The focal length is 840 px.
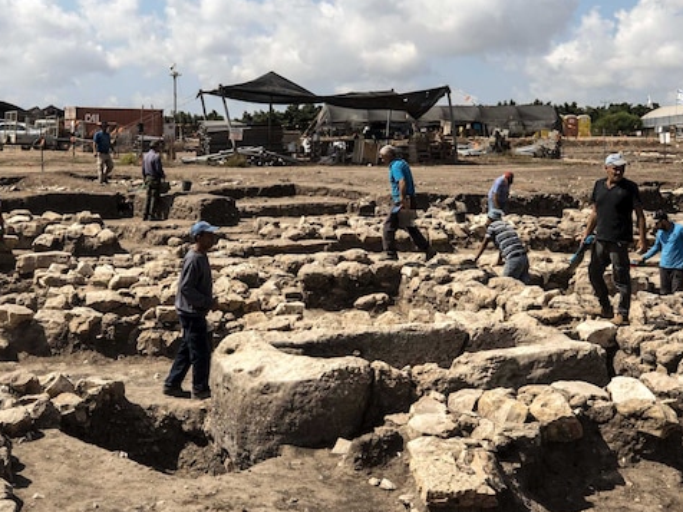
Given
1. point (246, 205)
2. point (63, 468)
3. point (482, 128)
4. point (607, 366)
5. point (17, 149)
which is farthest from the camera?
point (482, 128)

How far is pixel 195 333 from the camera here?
6.45 metres

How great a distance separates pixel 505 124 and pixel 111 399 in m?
49.2

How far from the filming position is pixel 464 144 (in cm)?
3794

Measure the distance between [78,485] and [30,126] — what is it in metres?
33.2

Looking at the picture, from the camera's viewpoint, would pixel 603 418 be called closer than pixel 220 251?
Yes

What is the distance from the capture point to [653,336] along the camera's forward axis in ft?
21.6

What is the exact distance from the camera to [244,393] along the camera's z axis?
513cm

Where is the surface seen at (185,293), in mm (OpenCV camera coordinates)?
(-1216, 291, 6523)

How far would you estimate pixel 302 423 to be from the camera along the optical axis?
493cm

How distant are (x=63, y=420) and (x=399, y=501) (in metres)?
2.55

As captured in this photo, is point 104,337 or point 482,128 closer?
point 104,337

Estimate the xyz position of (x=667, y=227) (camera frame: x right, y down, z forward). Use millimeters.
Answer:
(3389, -299, 8720)

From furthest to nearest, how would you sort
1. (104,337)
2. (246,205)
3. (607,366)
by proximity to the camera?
1. (246,205)
2. (104,337)
3. (607,366)

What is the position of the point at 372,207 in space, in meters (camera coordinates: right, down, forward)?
(0.59, -0.94, 16.07)

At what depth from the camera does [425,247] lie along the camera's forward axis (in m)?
10.9

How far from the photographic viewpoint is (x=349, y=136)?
31983mm

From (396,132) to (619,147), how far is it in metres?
12.4

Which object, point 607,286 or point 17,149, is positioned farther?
point 17,149

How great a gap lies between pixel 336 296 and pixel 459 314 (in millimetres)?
2299

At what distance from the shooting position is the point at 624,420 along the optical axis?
197 inches

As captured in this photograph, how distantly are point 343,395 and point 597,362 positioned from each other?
1865mm

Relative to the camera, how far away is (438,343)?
6196 mm
